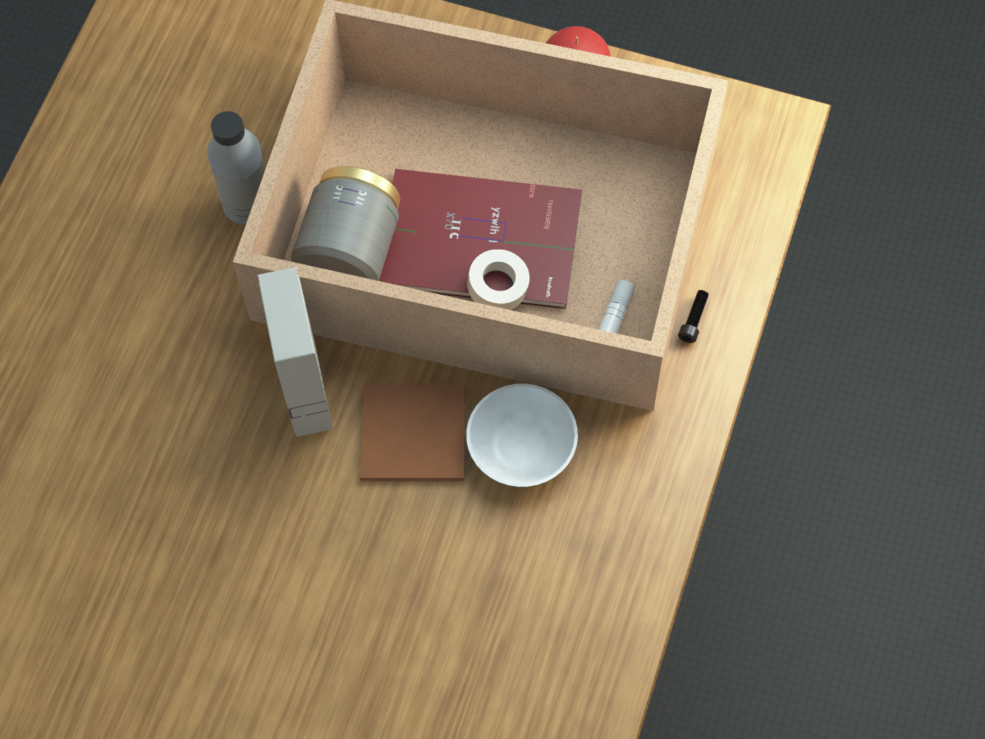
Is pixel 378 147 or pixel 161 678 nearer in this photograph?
pixel 161 678

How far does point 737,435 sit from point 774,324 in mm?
176

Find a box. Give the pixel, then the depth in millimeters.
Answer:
(295, 351), 1579 millimeters

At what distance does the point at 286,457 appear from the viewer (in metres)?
1.719

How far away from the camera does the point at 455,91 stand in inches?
73.20

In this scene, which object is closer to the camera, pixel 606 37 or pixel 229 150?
pixel 229 150

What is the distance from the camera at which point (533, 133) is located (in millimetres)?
1861

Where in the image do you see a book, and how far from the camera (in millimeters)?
(478, 226), 1804 millimeters

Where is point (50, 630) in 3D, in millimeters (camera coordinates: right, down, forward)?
(-398, 235, 1652)

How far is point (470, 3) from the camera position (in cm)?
276.4

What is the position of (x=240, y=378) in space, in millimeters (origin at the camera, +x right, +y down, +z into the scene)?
(-241, 8, 1754)

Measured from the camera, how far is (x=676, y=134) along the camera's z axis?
1.828 meters

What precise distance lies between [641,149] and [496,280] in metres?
0.213

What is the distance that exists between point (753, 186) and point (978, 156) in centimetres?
92.5

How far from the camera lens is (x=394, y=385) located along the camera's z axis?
5.709ft

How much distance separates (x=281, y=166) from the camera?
171.7cm

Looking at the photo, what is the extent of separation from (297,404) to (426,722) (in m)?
0.308

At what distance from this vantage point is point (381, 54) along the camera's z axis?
1.833 m

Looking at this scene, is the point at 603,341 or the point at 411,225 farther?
the point at 411,225
